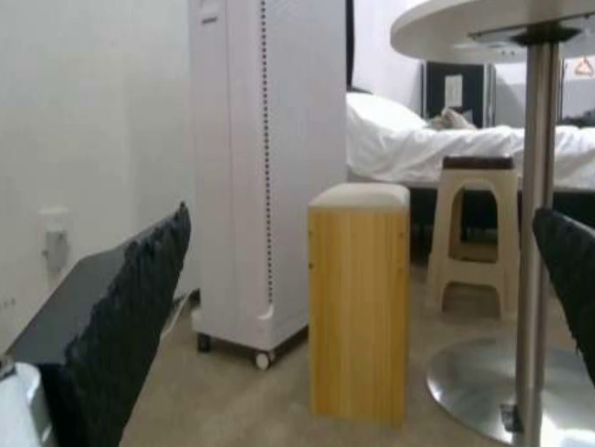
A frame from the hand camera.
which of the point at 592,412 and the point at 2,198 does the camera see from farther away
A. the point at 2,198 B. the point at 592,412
A
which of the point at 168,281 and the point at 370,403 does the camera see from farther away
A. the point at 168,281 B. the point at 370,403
B
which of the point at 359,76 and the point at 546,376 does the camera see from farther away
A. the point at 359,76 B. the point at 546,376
A
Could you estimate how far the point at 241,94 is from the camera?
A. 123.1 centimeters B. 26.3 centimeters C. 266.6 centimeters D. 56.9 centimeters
A
